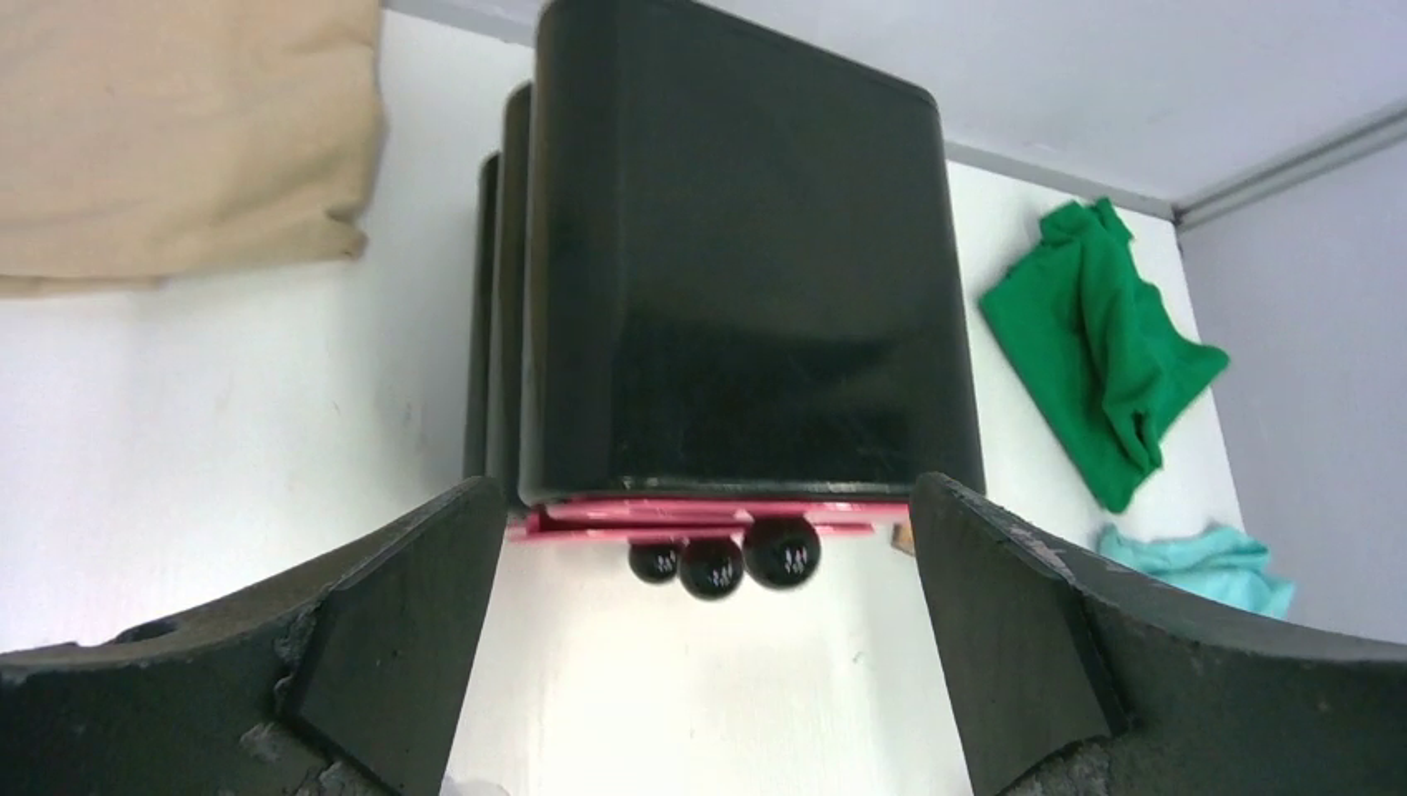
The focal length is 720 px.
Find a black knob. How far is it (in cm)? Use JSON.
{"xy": [778, 539], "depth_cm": 26.8}
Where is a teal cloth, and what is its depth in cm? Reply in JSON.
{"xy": [1213, 564], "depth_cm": 64.4}
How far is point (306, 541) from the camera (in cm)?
33.0
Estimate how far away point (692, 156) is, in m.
0.260
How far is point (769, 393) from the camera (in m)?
0.253
